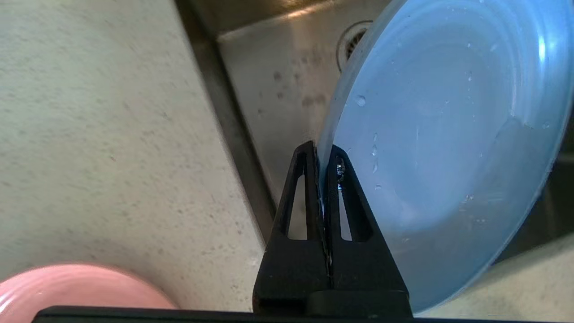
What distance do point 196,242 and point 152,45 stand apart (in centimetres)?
17.6

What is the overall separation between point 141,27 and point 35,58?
91mm

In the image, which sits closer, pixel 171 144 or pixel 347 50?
pixel 171 144

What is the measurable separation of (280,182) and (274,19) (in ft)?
0.877

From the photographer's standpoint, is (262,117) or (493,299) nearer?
(493,299)

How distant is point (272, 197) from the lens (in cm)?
49.1

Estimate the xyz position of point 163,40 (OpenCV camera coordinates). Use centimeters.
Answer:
(-10.8, -11.0, 25.2)

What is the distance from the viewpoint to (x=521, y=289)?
0.310 meters

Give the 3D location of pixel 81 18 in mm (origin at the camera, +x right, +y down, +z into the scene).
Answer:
(-175, -125, 245)

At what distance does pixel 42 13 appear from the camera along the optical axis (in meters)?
0.242

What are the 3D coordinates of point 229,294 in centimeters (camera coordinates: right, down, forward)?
(-5.4, 11.8, 26.8)

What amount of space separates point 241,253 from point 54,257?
0.519ft

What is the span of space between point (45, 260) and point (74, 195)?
6.0 centimetres

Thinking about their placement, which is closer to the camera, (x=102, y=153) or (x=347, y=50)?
(x=102, y=153)

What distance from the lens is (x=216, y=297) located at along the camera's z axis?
0.874 feet

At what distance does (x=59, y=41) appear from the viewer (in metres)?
0.244

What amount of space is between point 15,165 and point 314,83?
39.1 centimetres

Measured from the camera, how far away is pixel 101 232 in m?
0.250

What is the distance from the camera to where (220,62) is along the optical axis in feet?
1.516

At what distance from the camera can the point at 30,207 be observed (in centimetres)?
24.5

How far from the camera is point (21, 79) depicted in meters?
0.242
